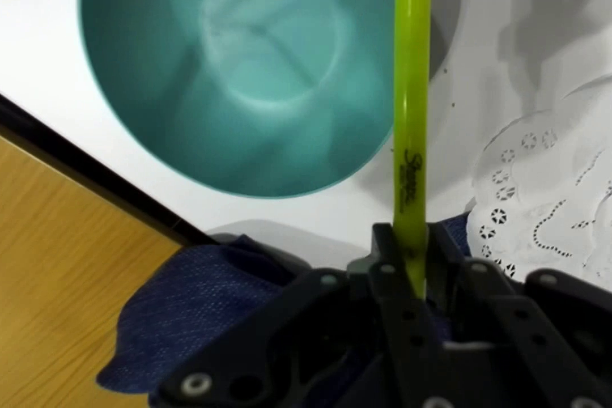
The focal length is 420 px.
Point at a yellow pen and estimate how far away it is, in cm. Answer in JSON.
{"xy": [412, 96], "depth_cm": 14.5}
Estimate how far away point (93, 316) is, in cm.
46.0
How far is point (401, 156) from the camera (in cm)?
15.1
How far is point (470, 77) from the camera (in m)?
0.297
